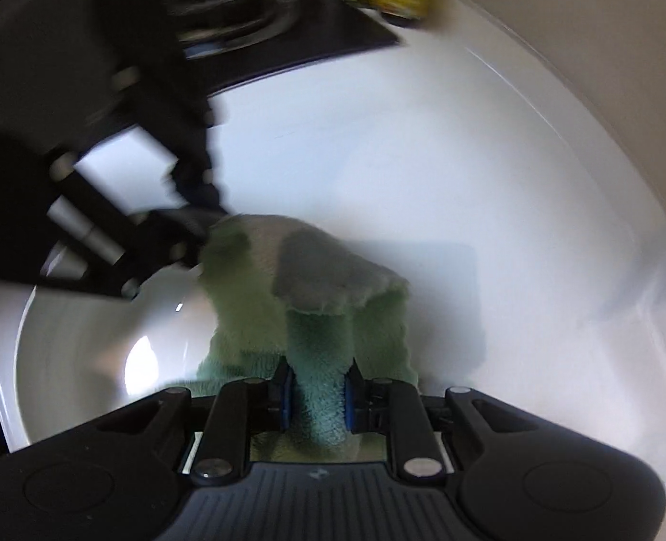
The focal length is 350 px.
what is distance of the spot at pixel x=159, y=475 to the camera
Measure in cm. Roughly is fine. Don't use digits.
five centimetres
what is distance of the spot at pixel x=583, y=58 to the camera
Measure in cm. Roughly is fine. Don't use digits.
twenty-five centimetres
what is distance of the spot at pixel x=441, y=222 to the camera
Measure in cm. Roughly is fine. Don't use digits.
twenty-six centimetres
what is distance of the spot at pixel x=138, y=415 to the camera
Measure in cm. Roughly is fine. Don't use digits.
seven centimetres
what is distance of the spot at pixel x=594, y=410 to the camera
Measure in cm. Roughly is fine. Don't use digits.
twenty-two centimetres
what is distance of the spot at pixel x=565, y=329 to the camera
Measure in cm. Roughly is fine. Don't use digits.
twenty-four centimetres
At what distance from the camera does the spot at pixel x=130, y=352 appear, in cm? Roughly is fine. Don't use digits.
twenty centimetres
